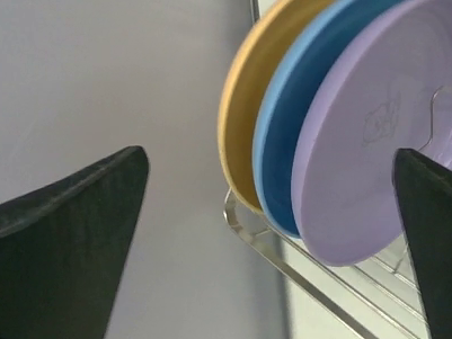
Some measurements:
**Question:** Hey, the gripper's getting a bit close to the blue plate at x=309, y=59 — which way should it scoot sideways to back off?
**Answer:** left

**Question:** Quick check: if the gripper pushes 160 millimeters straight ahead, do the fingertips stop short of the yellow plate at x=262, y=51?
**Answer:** no

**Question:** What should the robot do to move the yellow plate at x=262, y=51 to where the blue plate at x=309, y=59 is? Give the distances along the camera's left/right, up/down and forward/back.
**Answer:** 27 millimeters right; 7 millimeters down; 18 millimeters back

